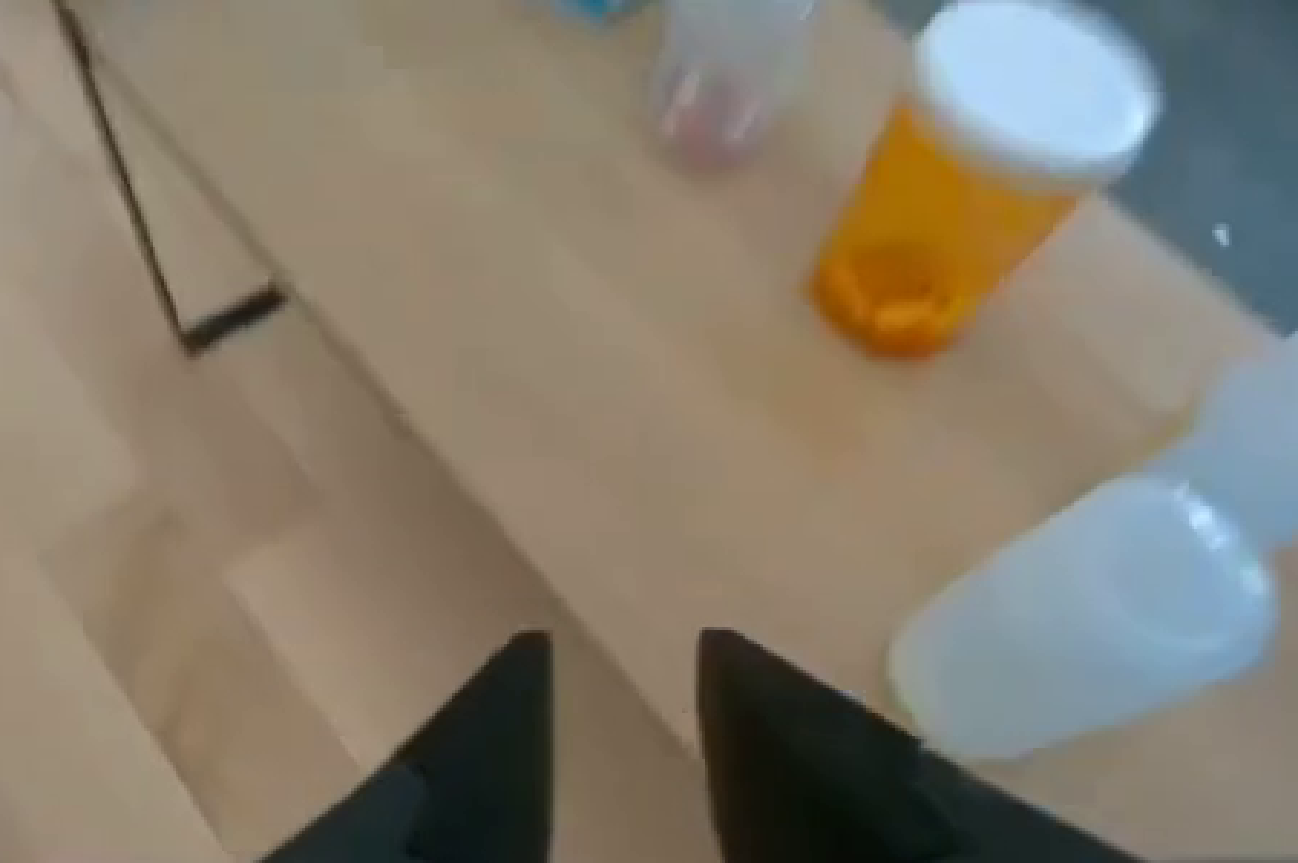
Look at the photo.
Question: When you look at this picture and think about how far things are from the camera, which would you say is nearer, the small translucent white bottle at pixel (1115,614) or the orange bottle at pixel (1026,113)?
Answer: the small translucent white bottle

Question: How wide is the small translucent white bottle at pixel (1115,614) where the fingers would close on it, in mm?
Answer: 32 mm

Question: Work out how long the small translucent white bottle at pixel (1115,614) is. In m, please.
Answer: 0.063 m

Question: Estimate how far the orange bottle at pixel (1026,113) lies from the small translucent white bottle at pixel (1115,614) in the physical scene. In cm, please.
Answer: 9.4 cm

